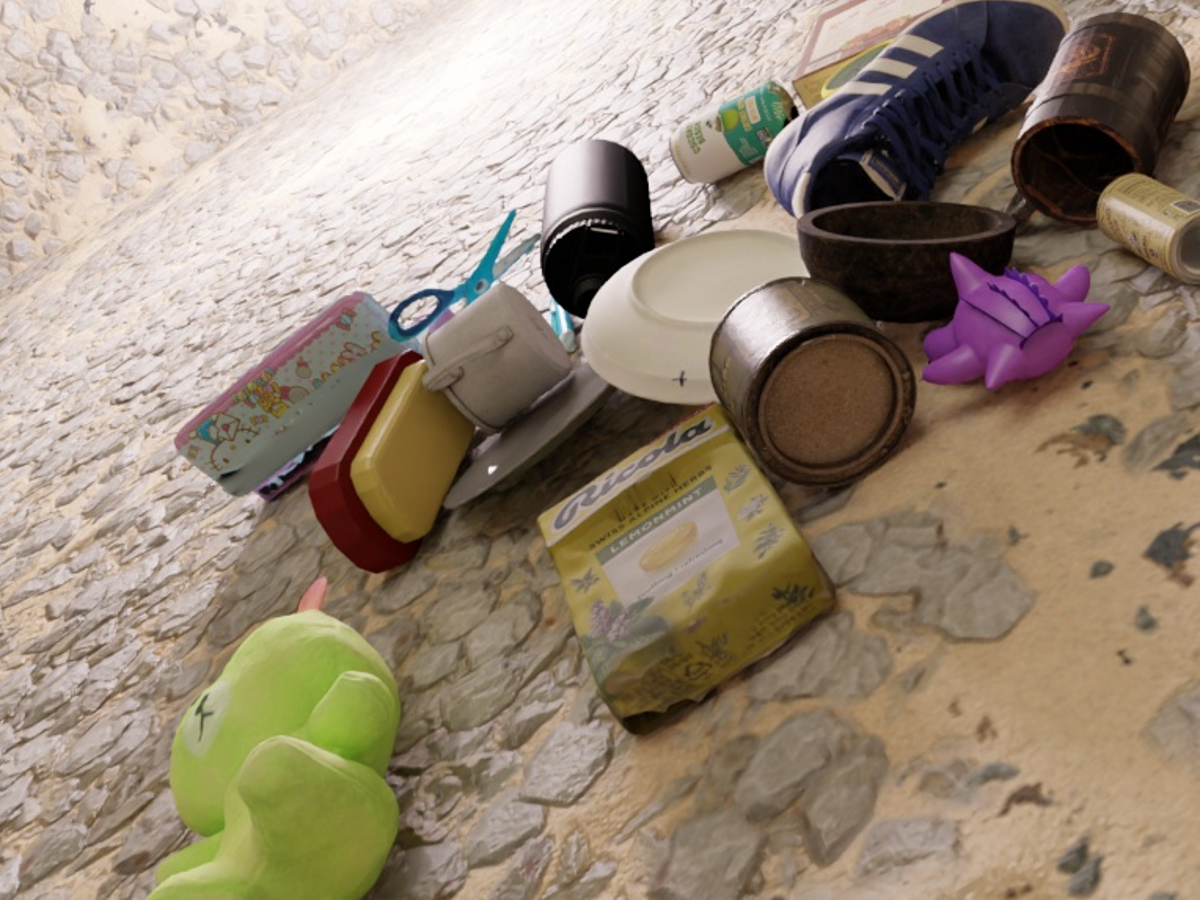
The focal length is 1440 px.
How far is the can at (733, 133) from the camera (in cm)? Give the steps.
Edge pixels: (675, 165), (796, 105)
True size across the line of sight ≈ 10.9 cm
Apparent size = √((796 − 675)² + (165 − 105)²) = 135 px
Distance from the camera = focal length × true size ÷ apparent size = 1440 × 10.9 ÷ 135 = 116.3 cm
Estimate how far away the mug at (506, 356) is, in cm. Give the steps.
Edge pixels: (429, 390), (536, 308)
True size across the line of sight ≈ 9.1 cm
Apparent size = √((536 − 429)² + (390 − 308)²) = 135 px
Distance from the camera = focal length × true size ÷ apparent size = 1440 × 9.1 ÷ 135 = 97.1 cm
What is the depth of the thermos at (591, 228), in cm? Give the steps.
Edge pixels: (583, 140), (583, 318)
True size across the line of sight ≈ 13.6 cm
Apparent size = 318 − 140 = 178 px
Distance from the camera = focal length × true size ÷ apparent size = 1440 × 13.6 ÷ 178 = 110.0 cm
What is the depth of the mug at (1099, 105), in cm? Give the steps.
Edge pixels: (1144, 16), (1056, 220)
True size across the line of sight ≈ 13.0 cm
Apparent size = √((1144 − 1056)² + (220 − 16)²) = 222 px
Distance from the camera = focal length × true size ÷ apparent size = 1440 × 13.0 ÷ 222 = 84.3 cm
